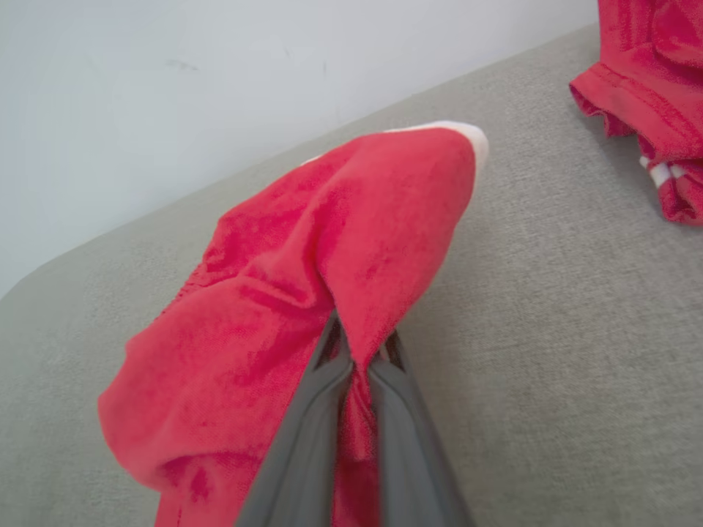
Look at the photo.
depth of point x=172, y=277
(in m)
around 0.312 m
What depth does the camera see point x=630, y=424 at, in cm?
around 12.4 cm
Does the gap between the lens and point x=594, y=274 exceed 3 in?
yep
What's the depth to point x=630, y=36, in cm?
around 19.5 cm
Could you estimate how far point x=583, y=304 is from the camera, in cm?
around 15.2 cm
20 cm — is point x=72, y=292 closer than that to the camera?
nope
